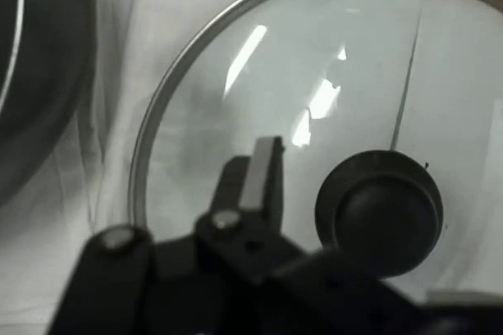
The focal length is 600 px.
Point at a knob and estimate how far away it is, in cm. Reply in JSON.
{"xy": [383, 217], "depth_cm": 26.1}
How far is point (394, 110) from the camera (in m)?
0.311
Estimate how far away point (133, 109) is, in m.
0.309
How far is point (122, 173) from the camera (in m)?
0.309
